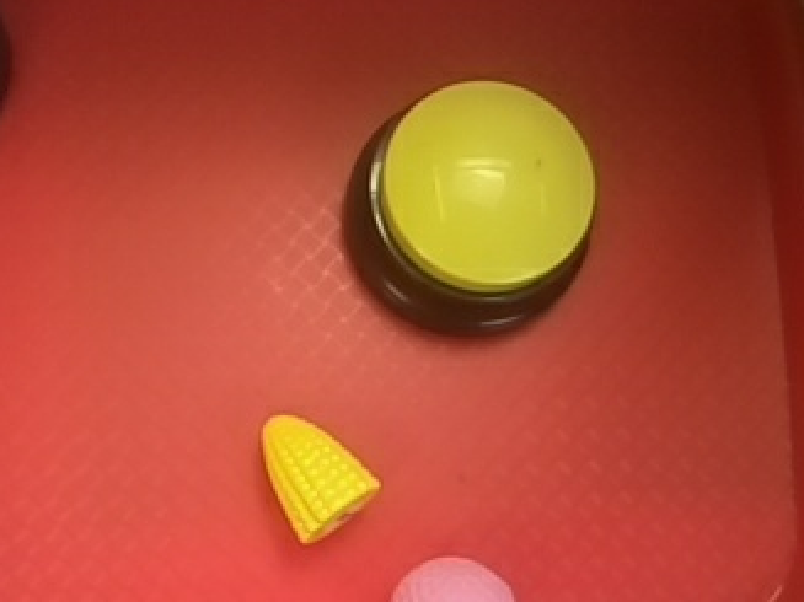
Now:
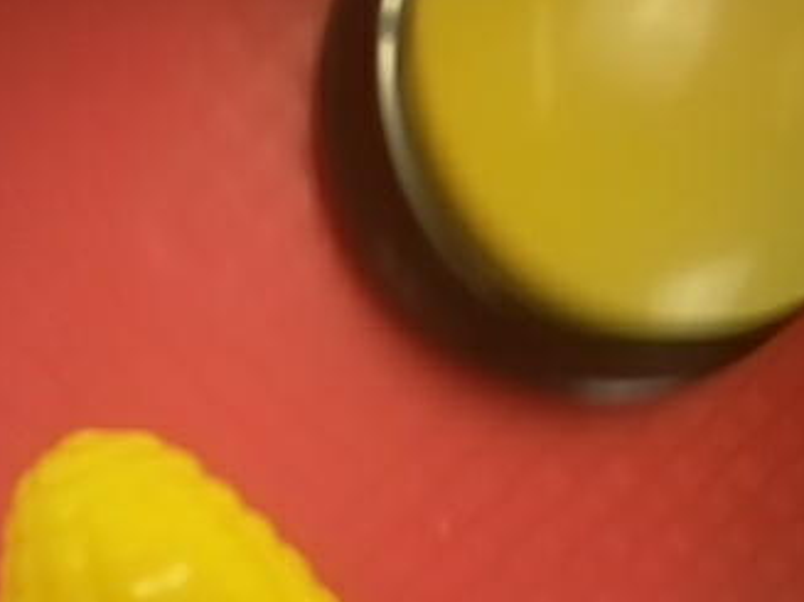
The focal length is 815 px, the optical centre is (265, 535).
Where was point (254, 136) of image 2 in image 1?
[321, 241]
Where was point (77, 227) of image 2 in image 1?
[242, 282]
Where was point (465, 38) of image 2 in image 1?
[411, 194]
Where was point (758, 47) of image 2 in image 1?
[523, 190]
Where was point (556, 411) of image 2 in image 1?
[468, 357]
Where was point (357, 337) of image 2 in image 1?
[372, 327]
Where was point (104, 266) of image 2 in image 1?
[254, 299]
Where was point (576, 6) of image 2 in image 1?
[452, 180]
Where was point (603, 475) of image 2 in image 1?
[494, 387]
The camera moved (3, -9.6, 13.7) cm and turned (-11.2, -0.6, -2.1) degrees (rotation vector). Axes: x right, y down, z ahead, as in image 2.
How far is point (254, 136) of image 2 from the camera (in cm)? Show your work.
Match in image 1: (321, 241)
Lens distortion: small
Corrected for the turn = (321, 241) rotated by (11.2, 0.6, 2.1) degrees = (350, 47)
Shift in x = 350 - 254 = 96 px
Pixels from centre = 350 - 265 = 85 px
Depth = (focal length × move right - pixels from centre × move ahead) / shift = (815 × 3 - 85 × 13.7) / 96 = (2445 - 1164.5) / 96 = 1280.5 / 96 = 13.3 cm
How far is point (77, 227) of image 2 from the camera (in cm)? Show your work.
Match in image 1: (242, 282)
Lens distortion: small
Corrected for the turn = (242, 282) rotated by (11.2, 0.6, 2.1) degrees = (262, 93)
Shift in x = 262 - 77 = 185 px
Pixels from centre = 262 - 265 = -3 px
Depth = (focal length × move right - pixels from centre × move ahead) / shift = (815 × 3 - (-3) × 13.7) / 185 = (2445 - (-41.1)) / 185 = 2486.1 / 185 = 13.4 cm
